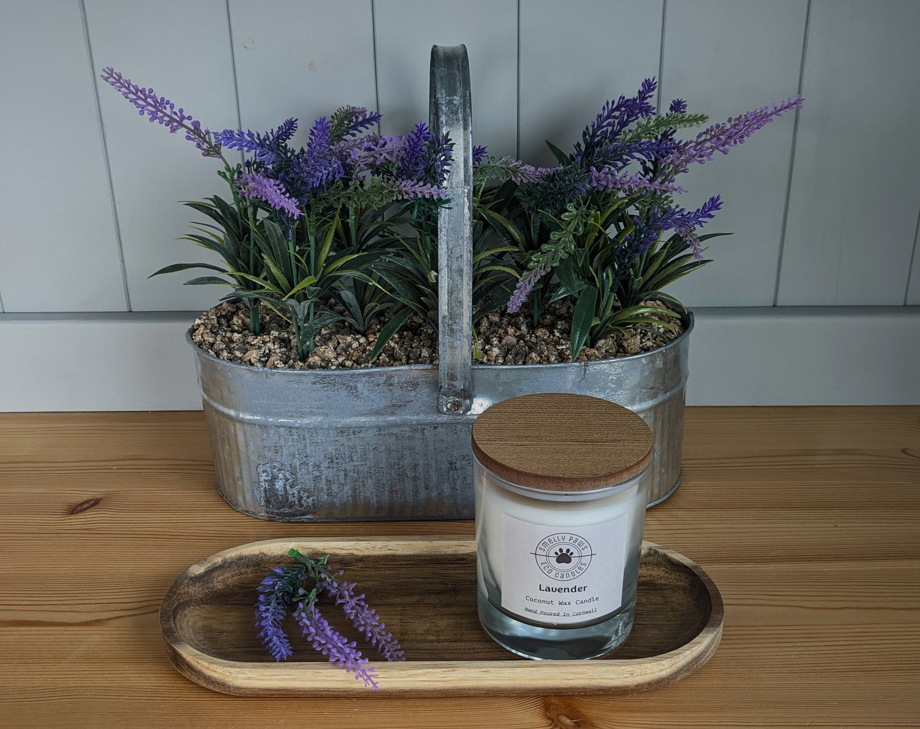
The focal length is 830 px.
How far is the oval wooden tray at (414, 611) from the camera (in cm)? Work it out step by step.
Edges: (159, 615), (722, 615)
True size ≈ 32.9 cm
Apparent size = 722 - 159 = 563 px
Distance from the camera = focal length * true size / apparent size = 830 * 32.9 / 563 = 48.5 cm
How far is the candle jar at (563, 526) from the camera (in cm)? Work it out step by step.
Edges: (563, 394), (563, 660)
True size ≈ 14.2 cm
Apparent size = 660 - 394 = 266 px
Distance from the camera = focal length * true size / apparent size = 830 * 14.2 / 266 = 44.3 cm
